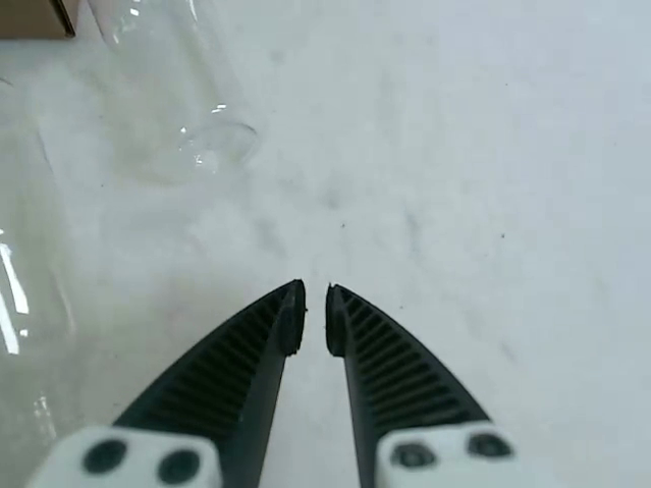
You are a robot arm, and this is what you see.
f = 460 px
Operator: Estimate depth: the surface at (158, 42). (in inches) A rough figure will do. Spell it out.
Robot: Nine inches.
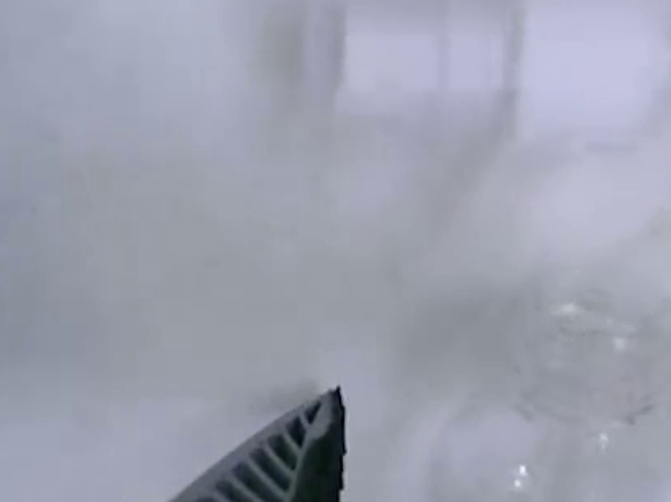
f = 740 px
Operator: Estimate depth: the surface at (158, 202). (in inches) A rough figure will do. Spell it out.
Robot: Five inches.
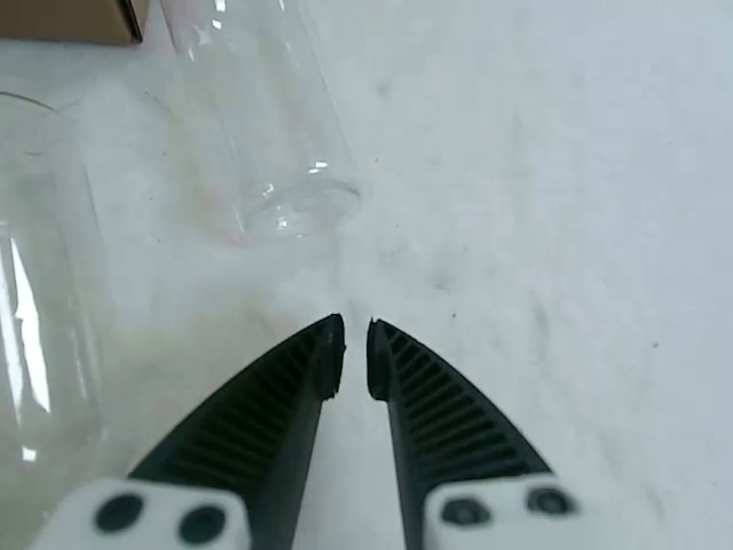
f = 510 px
Operator: Estimate depth: the surface at (431, 224). (in inches) A rough figure will do. Spell it out.
Robot: Seven inches.
